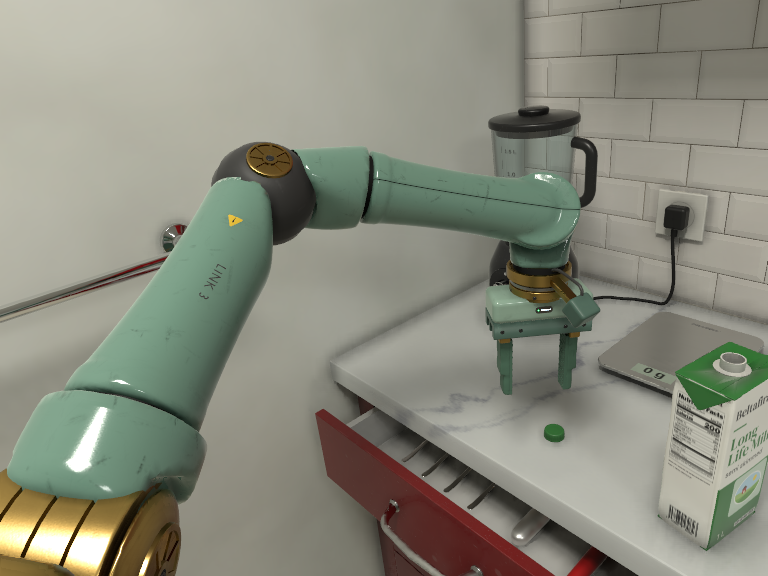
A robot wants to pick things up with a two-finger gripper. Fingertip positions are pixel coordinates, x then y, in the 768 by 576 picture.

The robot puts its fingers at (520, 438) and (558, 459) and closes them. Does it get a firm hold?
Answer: No

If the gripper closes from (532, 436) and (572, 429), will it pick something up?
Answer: Yes

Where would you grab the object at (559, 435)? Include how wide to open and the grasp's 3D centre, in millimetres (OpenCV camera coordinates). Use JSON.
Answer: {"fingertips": [[536, 433], [572, 437]], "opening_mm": 48, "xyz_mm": [230, 199, 759]}

